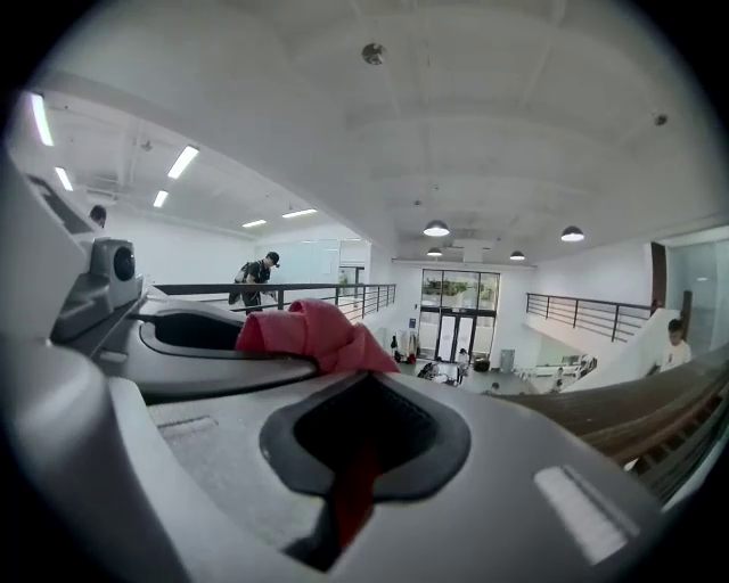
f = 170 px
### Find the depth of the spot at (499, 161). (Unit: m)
Its depth is about 2.46 meters.

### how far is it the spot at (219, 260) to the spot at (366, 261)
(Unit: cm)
Roughly 539 centimeters.

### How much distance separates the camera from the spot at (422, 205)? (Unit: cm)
Maybe 471 centimeters.

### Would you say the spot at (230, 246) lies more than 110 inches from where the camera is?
Yes.

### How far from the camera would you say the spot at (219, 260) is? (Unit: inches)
199 inches, roughly.

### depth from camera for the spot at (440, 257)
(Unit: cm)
Maybe 701 centimeters.

